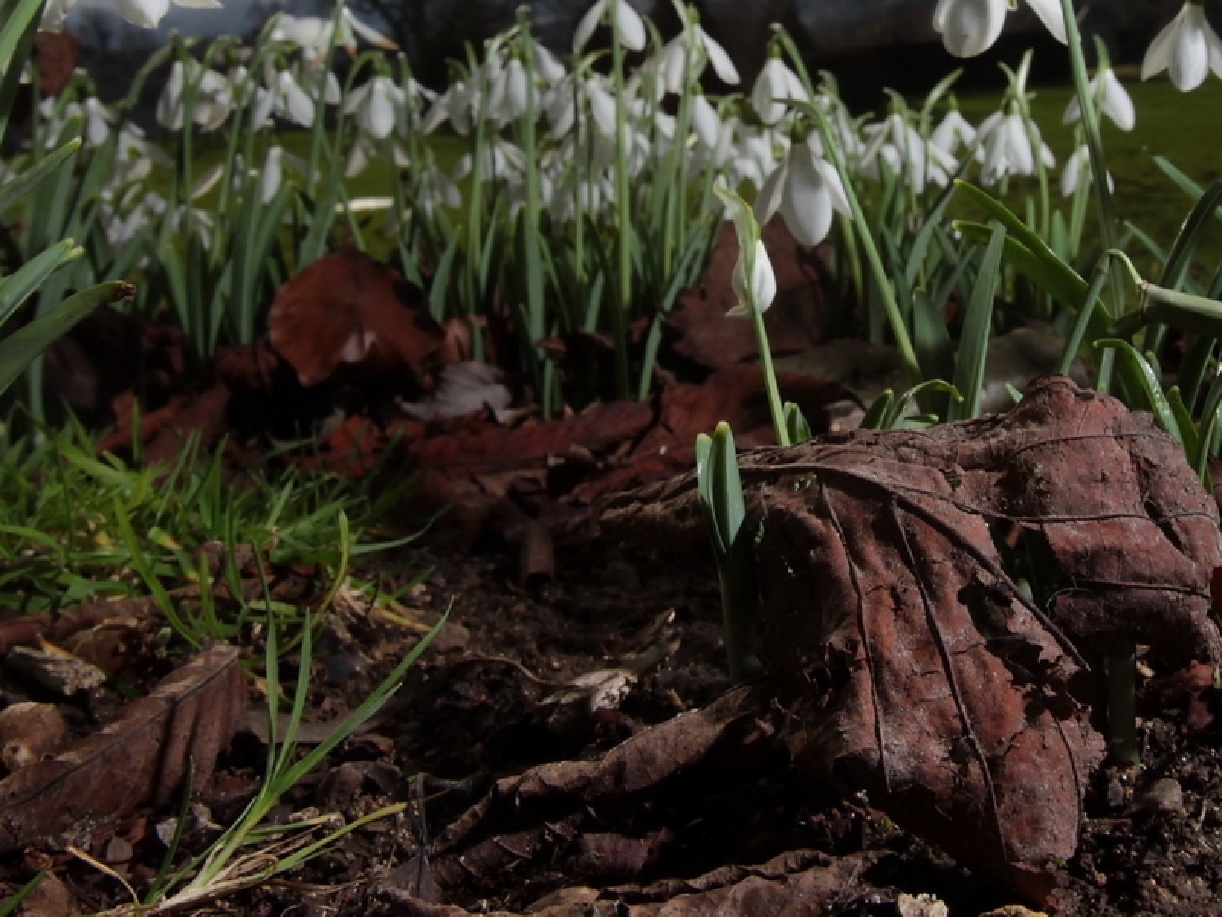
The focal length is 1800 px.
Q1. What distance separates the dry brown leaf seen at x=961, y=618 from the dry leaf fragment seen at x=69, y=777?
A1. roughly 113 millimetres

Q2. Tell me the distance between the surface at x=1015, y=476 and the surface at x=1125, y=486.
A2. roughly 13 millimetres

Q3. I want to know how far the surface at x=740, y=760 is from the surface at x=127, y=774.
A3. roughly 79 millimetres

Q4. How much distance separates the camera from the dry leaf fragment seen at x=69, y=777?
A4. roughly 224 millimetres

